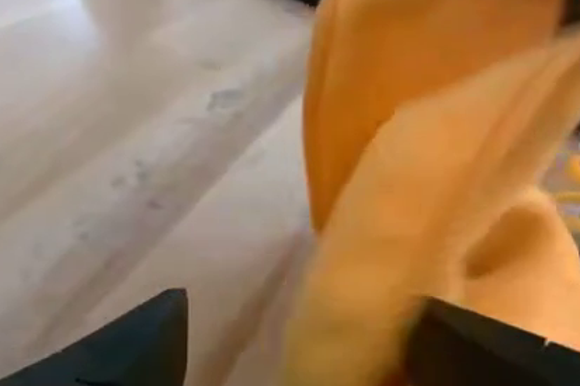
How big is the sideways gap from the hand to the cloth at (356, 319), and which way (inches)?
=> 0.5 in to the right
